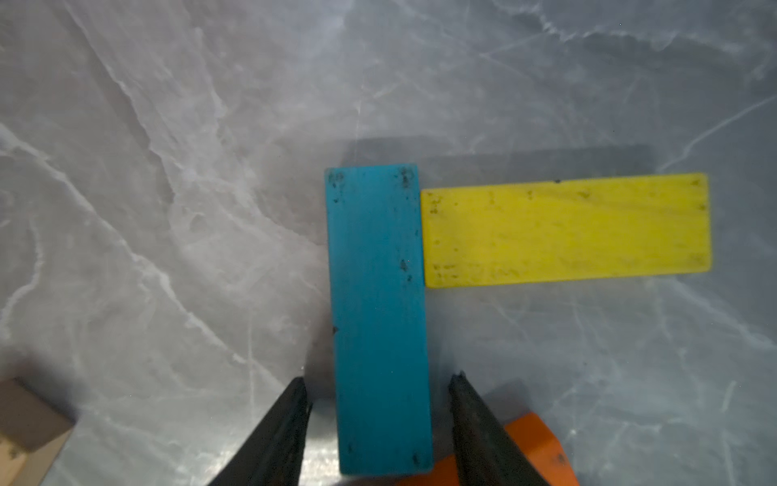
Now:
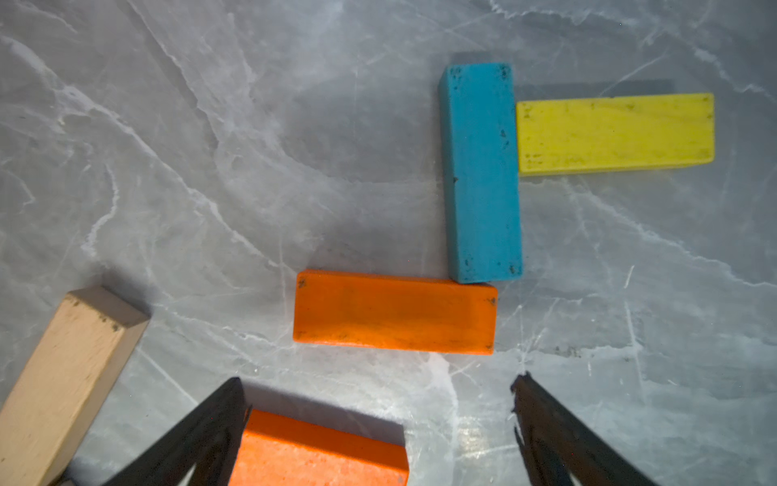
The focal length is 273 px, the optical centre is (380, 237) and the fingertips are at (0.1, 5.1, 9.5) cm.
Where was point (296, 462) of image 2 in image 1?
out of view
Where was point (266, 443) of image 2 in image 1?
out of view
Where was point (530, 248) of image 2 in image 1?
[590, 352]
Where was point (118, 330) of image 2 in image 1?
[17, 457]
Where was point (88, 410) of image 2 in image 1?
out of view
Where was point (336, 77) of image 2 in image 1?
[332, 114]
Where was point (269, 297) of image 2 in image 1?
[232, 403]
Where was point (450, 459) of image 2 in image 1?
out of view
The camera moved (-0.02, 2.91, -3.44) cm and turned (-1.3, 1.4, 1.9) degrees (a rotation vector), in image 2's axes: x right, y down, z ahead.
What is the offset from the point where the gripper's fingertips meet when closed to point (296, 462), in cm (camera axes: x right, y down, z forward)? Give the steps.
Match in image 1: out of view, so can't triangulate
Estimated depth ≈ 12.3 cm
Right of the camera ≈ -3.8 cm
Down from the camera ≈ 9.5 cm
Offset = (right, down, depth) − fingertips = (-3.8, 9.5, 12.3) − (0.1, 5.1, 9.5) = (-3.9, 4.4, 2.8) cm
Would closing now pinch that exact spot? no
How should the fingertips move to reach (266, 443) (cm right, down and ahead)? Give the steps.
Match in image 1: out of view, so can't triangulate
Estimated depth ≈ 12.2 cm
Right of the camera ≈ -5.1 cm
Down from the camera ≈ 8.6 cm
Offset = (right, down, depth) − fingertips = (-5.1, 8.6, 12.2) − (0.1, 5.1, 9.5) = (-5.2, 3.5, 2.7) cm
Would closing now pinch that exact spot? no
